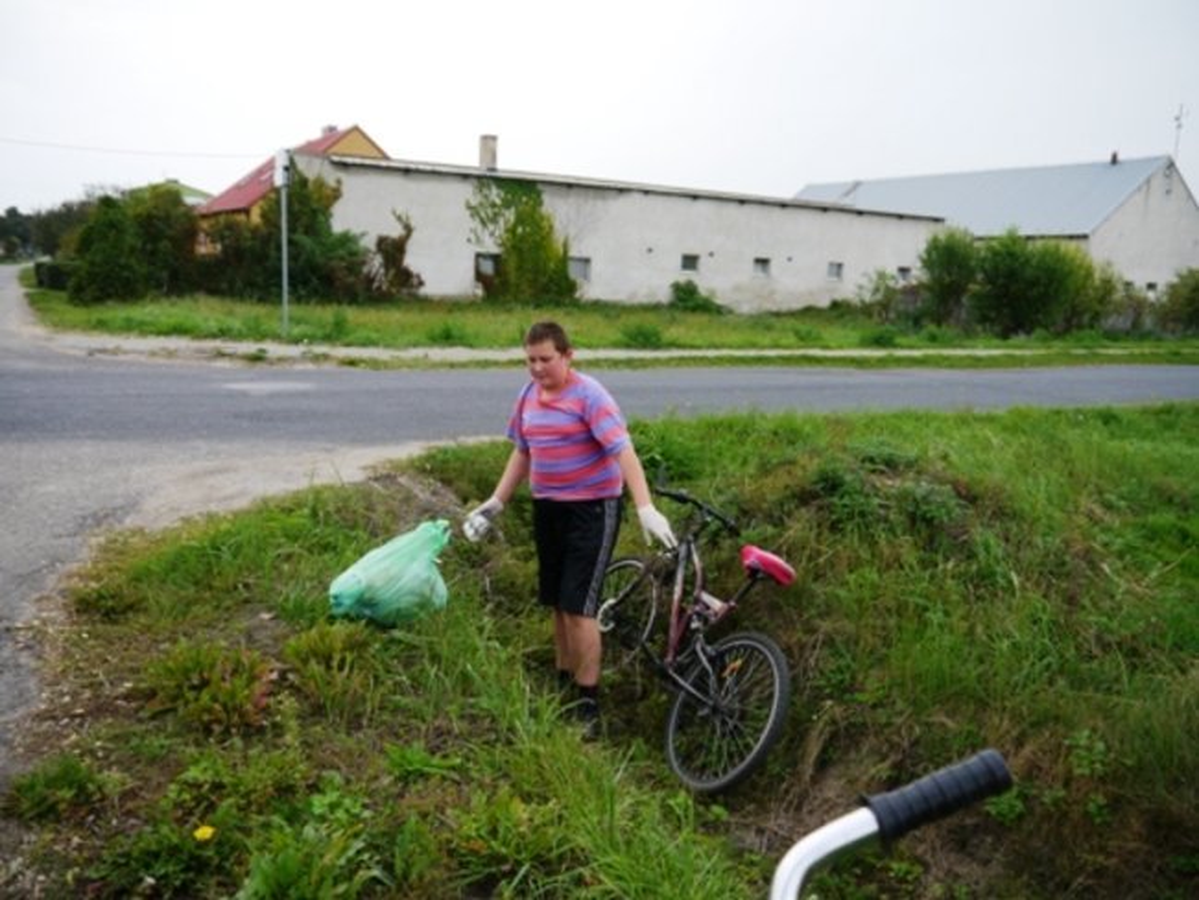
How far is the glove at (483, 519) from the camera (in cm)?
348.0
